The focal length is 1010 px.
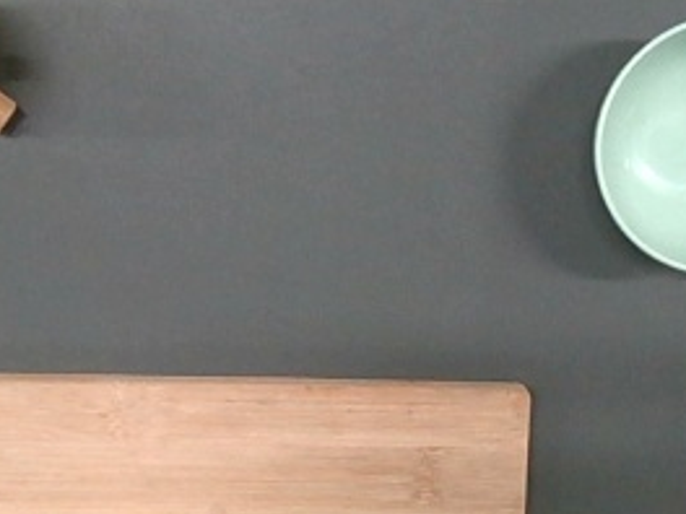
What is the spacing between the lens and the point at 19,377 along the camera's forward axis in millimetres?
584

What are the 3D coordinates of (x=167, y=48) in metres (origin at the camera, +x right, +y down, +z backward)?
(-0.099, -0.118, -0.564)

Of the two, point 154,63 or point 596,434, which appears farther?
point 596,434

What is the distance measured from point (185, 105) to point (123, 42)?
49mm

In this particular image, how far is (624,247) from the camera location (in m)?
0.589

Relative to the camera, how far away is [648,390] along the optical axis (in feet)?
1.976

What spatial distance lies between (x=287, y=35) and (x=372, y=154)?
8.3 cm

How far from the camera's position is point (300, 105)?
571 millimetres

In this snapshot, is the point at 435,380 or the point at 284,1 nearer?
the point at 284,1

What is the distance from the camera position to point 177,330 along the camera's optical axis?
0.590m

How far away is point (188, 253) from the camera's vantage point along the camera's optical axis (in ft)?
1.913

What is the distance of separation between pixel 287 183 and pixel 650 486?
285 mm

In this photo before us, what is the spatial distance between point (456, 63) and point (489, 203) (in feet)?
0.270

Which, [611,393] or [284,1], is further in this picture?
[611,393]

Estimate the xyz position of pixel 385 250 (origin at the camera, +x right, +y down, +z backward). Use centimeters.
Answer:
(2.5, -0.4, -58.5)

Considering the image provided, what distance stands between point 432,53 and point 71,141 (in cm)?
21.1

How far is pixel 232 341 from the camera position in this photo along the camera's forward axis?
59.2cm

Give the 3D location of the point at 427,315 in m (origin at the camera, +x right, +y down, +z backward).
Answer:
(0.049, 0.034, -0.592)

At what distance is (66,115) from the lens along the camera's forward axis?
1.865ft

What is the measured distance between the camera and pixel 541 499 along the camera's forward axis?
612 millimetres

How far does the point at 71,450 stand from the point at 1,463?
0.043 meters
